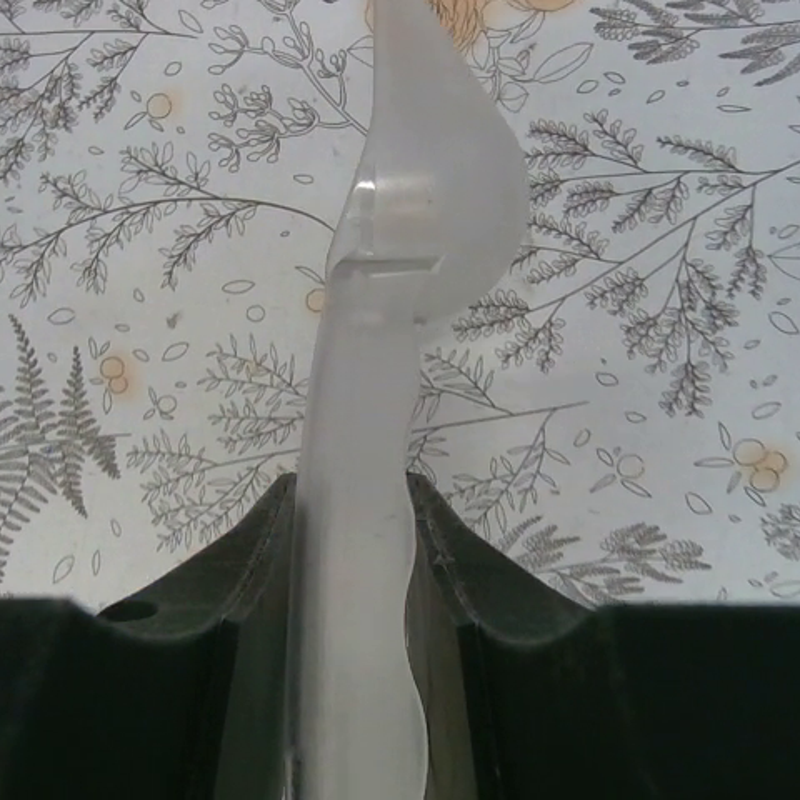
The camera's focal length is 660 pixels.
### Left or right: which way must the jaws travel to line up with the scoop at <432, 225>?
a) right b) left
a) right

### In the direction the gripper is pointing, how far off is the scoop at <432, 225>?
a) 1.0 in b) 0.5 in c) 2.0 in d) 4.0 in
d) 4.0 in

